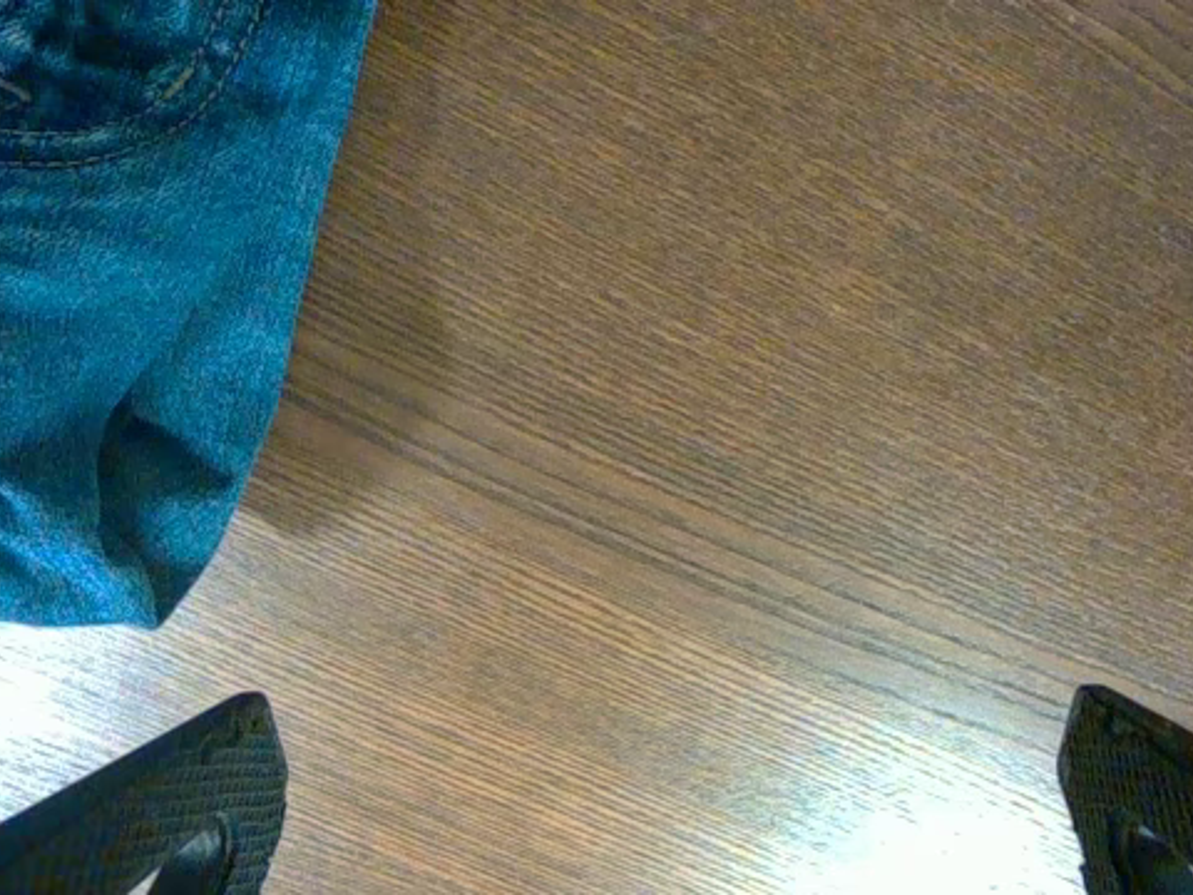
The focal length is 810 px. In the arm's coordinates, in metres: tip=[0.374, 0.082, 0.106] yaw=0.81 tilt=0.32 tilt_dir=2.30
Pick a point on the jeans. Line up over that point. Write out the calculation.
Jeans: at (83, 277)
Spot straight below the gripper: (662, 516)
Error right in the image ≈ -0.107 m
Error up in the image ≈ 0.056 m
Image right, in the arm's axes = (cos(yaw), sin(yaw)) = (cos(0.81), sin(0.81)) = (0.689, 0.724)
Image up, in the arm's axes = (-sin(yaw), cos(yaw)) = (-0.724, 0.689)
Move = error right · image right + error up · image up = -0.107 · (0.689, 0.724) + 0.056 · (-0.724, 0.689) = (-0.114, -0.039) m
Goal = tip + move = (0.374, 0.082) + (-0.114, -0.039) = (0.260, 0.043) m
Length of the move = √((-0.114)² + (-0.039)²) = 0.120 m
Lined up already (within 0.02 m)? 0.120 ≥ 0.02, so no
